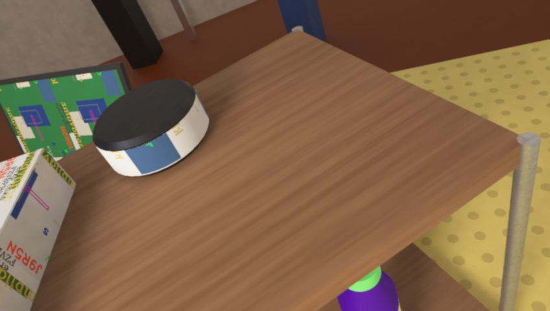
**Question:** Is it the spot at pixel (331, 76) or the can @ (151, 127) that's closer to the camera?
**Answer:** The can @ (151, 127)

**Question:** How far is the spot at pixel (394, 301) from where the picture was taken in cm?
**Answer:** Around 30.4 cm

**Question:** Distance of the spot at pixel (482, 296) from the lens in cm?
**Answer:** Around 40.2 cm

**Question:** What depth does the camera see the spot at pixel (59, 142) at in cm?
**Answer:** Around 74.3 cm

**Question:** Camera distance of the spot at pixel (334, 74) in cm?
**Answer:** Around 32.9 cm

